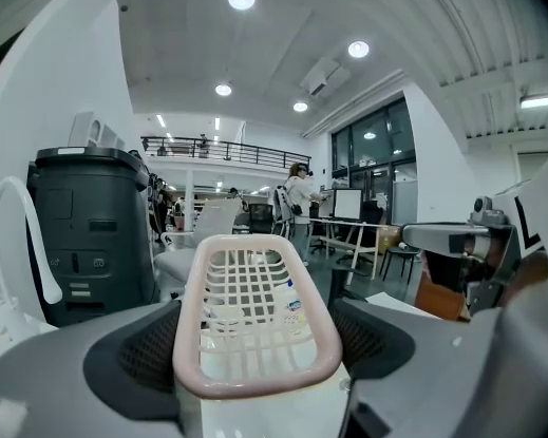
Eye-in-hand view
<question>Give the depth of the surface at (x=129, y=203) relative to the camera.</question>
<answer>21.3 in</answer>
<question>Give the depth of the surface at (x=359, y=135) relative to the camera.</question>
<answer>197.6 in</answer>
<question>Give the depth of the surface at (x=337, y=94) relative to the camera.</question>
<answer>175.8 in</answer>
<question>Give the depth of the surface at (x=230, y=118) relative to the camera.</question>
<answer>215.5 in</answer>
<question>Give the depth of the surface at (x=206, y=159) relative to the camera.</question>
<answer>207.0 in</answer>
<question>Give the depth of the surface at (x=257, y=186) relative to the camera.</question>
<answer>242.3 in</answer>
